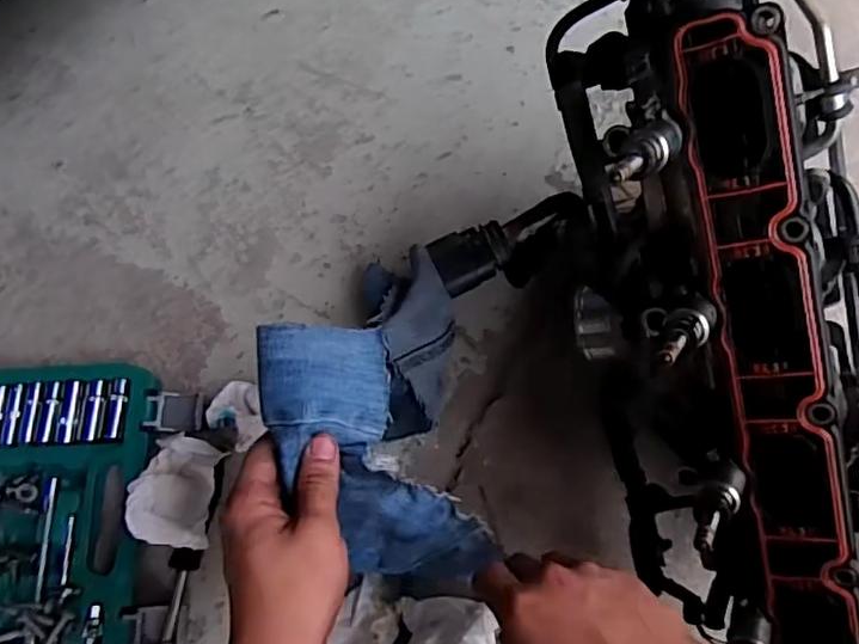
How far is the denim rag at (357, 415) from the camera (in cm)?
39.8
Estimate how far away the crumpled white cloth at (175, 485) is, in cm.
50.2
